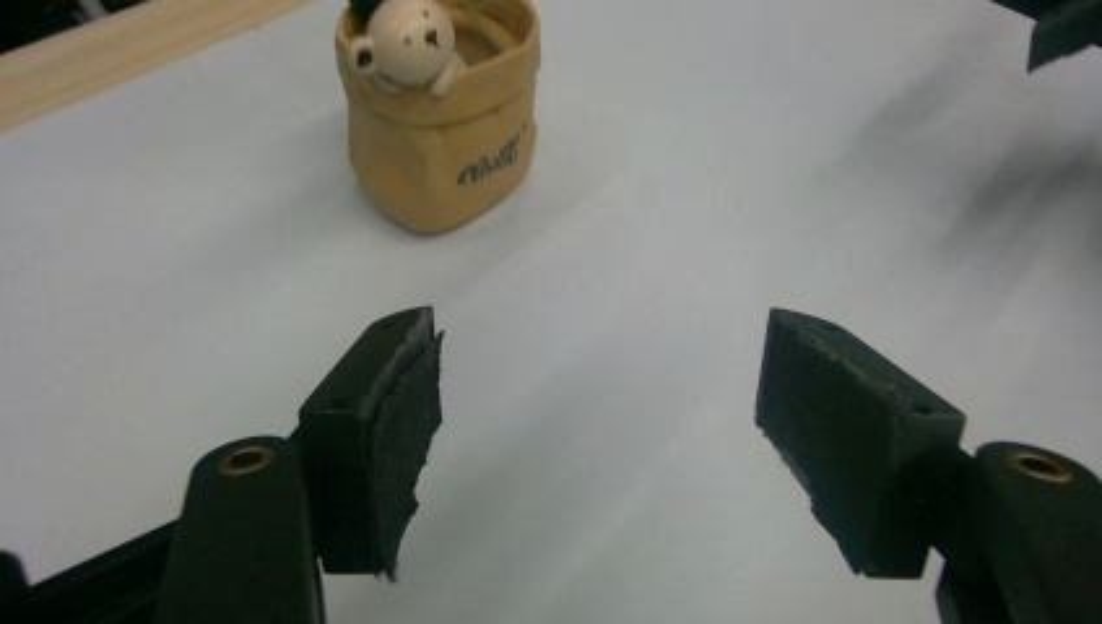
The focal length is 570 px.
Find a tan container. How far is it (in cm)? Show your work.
Position in the image: (437, 149)
Endpoints: (349, 126), (530, 107)
Apparent span = sqrt((530 - 349)**2 + (126 - 107)**2) = 182 px
Actual span ~ 7.4 cm
Distance = focal length * actual span / apparent span = 570 * 7.4 / 182 = 23.2 cm
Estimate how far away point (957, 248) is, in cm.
28.0
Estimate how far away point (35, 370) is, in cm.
20.8
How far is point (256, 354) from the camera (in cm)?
21.8
